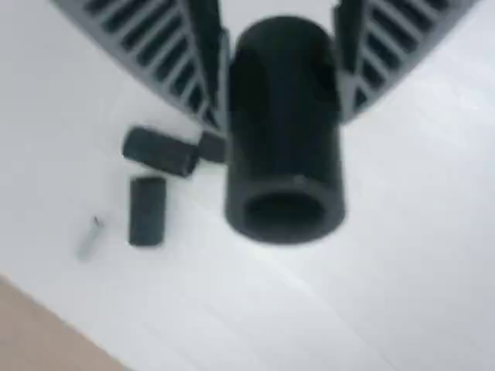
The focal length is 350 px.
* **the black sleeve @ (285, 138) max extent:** 0.078 m
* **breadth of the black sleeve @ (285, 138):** 0.036 m
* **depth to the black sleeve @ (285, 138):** 0.103 m
